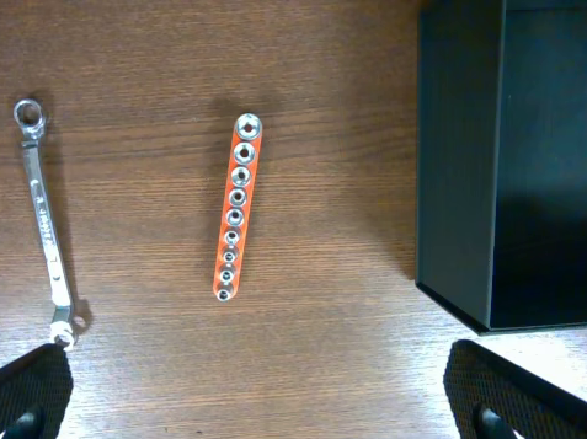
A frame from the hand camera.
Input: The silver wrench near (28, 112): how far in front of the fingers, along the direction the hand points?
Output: 18.9 cm
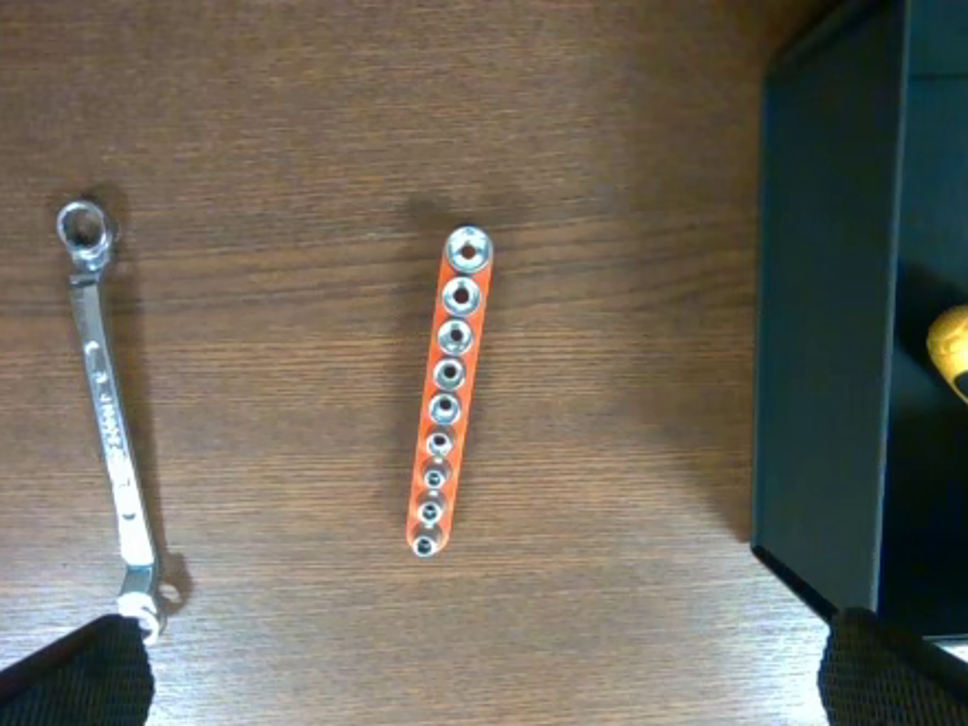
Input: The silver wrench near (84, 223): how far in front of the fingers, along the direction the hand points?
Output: 19.1 cm
